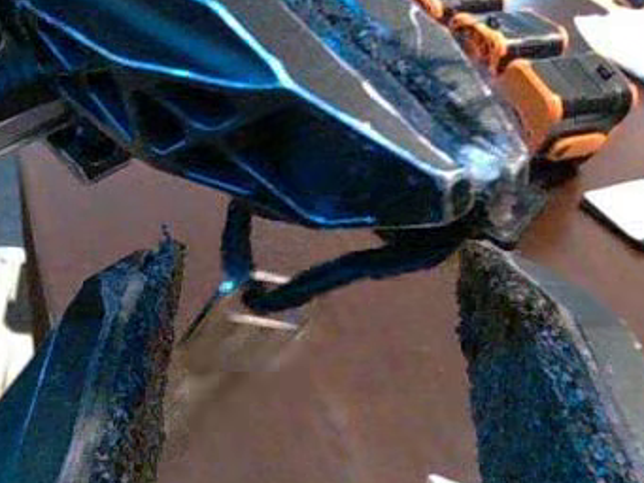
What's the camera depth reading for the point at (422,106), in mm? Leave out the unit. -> 72
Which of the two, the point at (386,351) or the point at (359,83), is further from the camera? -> point at (386,351)
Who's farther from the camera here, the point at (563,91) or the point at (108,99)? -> point at (563,91)
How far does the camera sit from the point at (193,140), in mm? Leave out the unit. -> 83
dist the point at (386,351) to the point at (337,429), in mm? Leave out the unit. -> 63
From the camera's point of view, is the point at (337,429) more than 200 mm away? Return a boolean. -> True
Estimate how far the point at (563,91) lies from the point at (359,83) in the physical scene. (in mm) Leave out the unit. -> 459
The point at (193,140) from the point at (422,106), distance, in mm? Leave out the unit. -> 26
